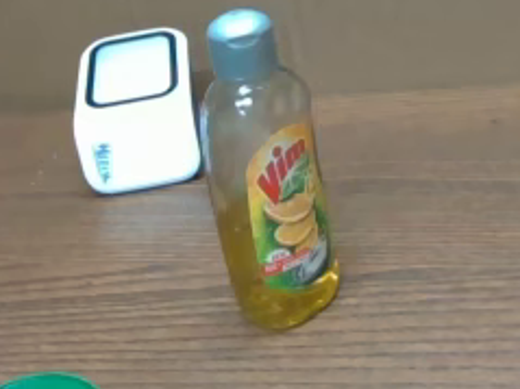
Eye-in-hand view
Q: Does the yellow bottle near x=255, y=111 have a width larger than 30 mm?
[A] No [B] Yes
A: B
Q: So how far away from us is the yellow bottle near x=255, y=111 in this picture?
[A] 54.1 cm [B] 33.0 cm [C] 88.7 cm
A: B
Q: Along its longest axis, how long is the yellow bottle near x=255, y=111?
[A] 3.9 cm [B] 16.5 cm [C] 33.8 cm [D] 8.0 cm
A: B
